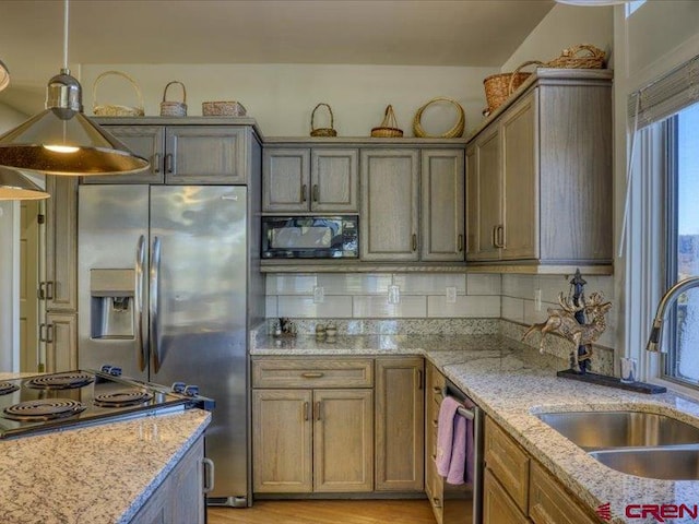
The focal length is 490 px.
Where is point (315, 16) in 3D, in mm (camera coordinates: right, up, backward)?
(-192, 1367, -2734)

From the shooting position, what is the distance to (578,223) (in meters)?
2.03

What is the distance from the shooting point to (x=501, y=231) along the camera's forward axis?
2.43 metres

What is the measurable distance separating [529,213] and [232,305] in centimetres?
164

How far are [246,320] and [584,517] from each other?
205 cm

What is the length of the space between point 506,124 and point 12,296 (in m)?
4.50

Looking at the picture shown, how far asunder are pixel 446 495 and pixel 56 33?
3.41 metres

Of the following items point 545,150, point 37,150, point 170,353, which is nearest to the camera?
point 37,150

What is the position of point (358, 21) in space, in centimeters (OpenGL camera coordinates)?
(5, 136, -278)

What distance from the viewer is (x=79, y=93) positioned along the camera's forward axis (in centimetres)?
137

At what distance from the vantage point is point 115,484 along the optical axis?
1.03 m

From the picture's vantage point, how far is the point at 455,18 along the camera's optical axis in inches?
108

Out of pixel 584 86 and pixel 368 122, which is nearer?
pixel 584 86

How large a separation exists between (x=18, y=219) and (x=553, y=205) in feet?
15.3

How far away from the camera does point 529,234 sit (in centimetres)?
210

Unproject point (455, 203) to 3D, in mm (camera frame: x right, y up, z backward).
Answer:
(681, 374, -3137)

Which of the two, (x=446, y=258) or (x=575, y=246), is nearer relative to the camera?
(x=575, y=246)

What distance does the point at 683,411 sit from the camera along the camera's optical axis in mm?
1525

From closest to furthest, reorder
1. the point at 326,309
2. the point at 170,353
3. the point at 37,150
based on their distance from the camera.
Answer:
the point at 37,150 < the point at 170,353 < the point at 326,309

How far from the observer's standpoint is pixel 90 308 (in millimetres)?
2799

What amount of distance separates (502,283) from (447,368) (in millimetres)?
1290

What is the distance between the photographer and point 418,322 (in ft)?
11.1

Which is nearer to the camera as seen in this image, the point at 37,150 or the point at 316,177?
the point at 37,150
